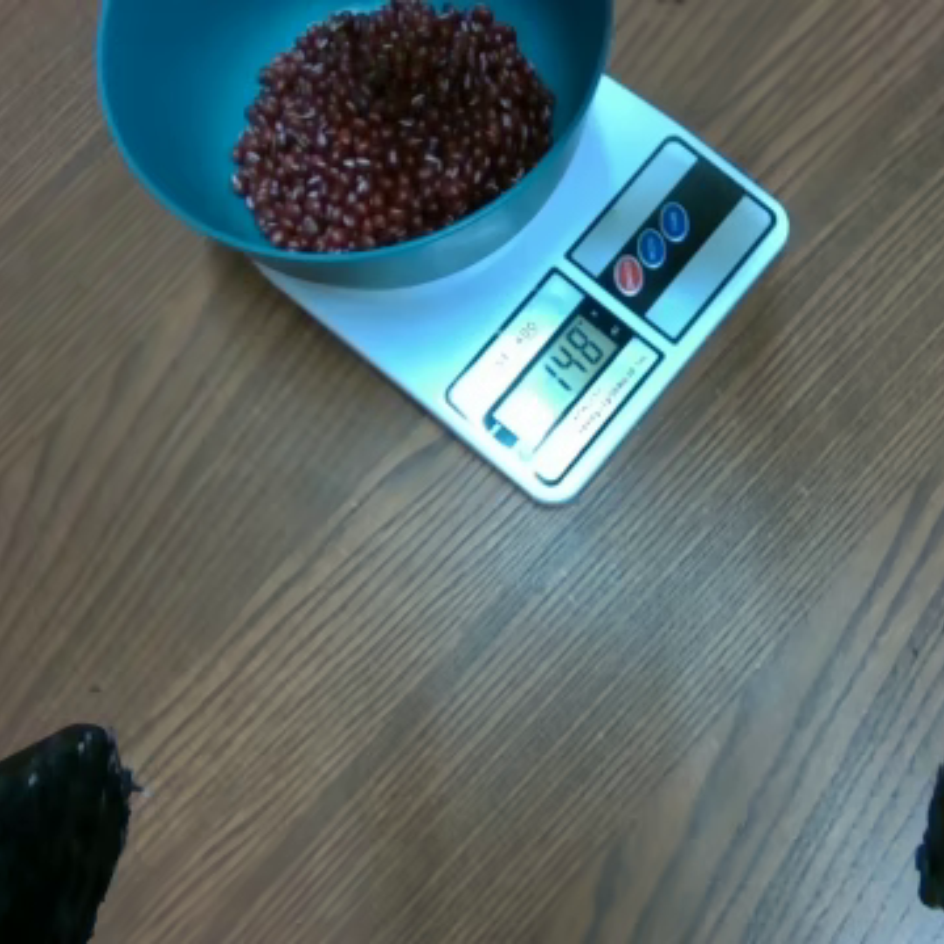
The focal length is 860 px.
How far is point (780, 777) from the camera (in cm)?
30.9
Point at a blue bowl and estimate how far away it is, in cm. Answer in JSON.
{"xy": [184, 51], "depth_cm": 30.2}
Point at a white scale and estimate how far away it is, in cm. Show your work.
Location: (541, 344)
Edge pixels: (412, 395), (651, 106)
Apparent size = √((651 − 412)² + (395 − 106)²) = 375 px
Physical size ≈ 15.1 cm
Distance = focal length × physical size / apparent size = 860 × 15.1 / 375 = 34.6 cm
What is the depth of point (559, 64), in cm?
31.0
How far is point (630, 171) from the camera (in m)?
0.337
